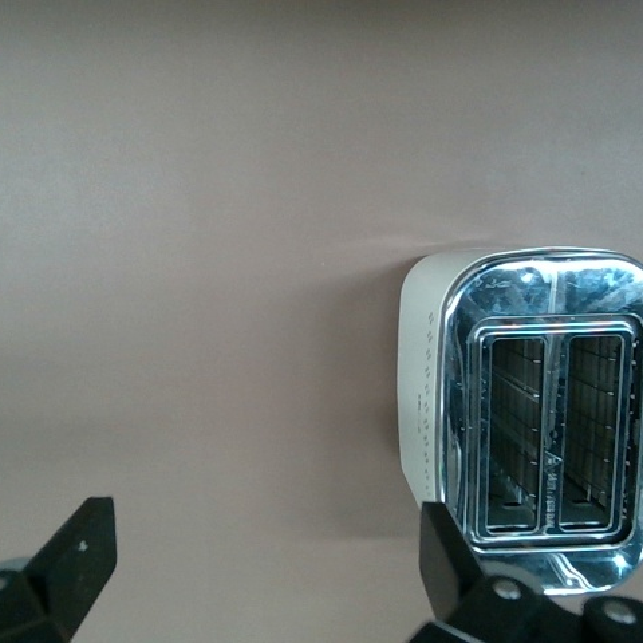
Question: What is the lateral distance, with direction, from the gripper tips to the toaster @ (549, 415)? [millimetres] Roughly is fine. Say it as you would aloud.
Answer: right by one hundred eighty-one millimetres

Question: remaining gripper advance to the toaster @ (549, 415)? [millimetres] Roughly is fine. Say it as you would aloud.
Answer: one hundred eighty-eight millimetres

